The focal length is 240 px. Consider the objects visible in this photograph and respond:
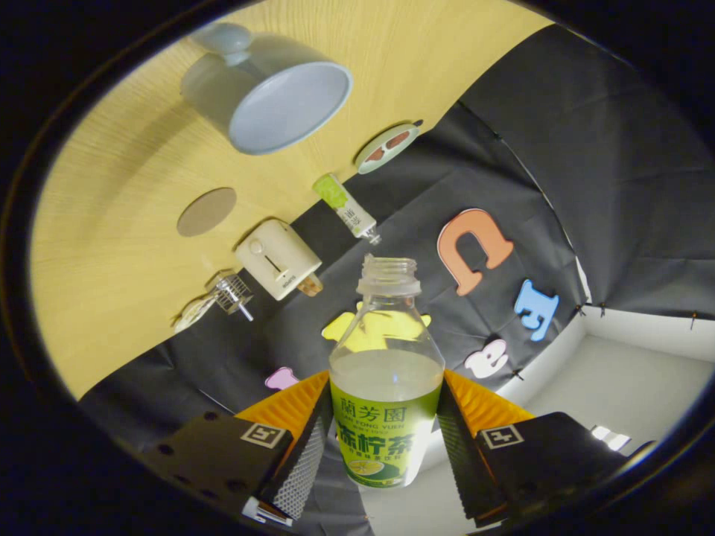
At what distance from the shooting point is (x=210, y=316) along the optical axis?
0.776 metres

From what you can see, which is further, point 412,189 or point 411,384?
point 412,189

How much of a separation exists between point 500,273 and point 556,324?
0.584m

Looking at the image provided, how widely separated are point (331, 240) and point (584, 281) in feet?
4.314

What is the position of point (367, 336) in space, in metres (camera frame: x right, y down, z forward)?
(0.004, 0.034, 0.100)

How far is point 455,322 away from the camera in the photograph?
0.840 metres

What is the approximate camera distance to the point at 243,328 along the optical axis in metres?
0.793

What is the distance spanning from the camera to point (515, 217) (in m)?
0.762

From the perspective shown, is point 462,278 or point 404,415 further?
point 462,278

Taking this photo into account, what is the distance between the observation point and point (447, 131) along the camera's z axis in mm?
669

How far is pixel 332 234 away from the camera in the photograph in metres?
0.745

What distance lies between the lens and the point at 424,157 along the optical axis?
27.27 inches

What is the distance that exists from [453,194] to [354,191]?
33.0 cm

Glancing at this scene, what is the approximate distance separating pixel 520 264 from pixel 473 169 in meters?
0.476

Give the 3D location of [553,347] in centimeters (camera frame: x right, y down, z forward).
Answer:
(121.5, 58.0, 104.7)

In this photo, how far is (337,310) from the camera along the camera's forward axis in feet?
2.600

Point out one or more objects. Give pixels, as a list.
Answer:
- white cup [269,93]
- wooden table [121,246]
- round brown coaster [207,211]
- small wire whisk [219,298]
- uncapped clear bottle [386,373]
- small round dish [386,147]

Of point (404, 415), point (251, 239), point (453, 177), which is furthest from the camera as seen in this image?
point (453, 177)
